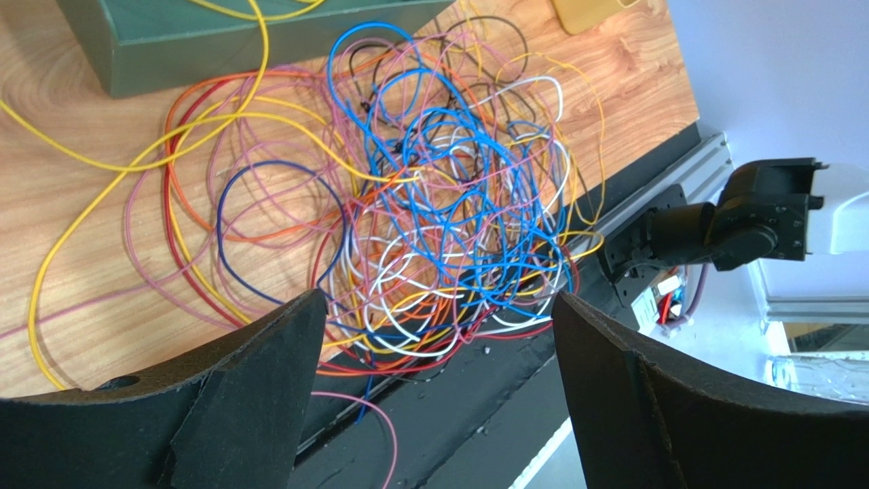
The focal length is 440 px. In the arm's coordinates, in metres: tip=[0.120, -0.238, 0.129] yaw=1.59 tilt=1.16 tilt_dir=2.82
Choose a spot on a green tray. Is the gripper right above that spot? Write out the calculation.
Green tray: pixel (161, 45)
Where the gripper would land: (304, 311)
Offset right in the picture ≈ -0.084 m
Offset up in the picture ≈ 0.099 m
Picture right, in the arm's axes = (cos(yaw), sin(yaw)) = (cos(1.59), sin(1.59)) = (-0.019, 1.000)
Picture up, in the arm's axes = (-sin(yaw), cos(yaw)) = (-1.000, -0.019)
Move = offset right × picture right + offset up × picture up = -0.084 × (-0.019, 1.000) + 0.099 × (-1.000, -0.019) = (-0.097, -0.086) m
Target = tip + move = (0.120, -0.238) + (-0.097, -0.086) = (0.023, -0.324) m
Distance to move = √((-0.097)² + (-0.086)²) = 0.130 m
Lined up (within 0.02 m)? 0.130 ≥ 0.02, so no
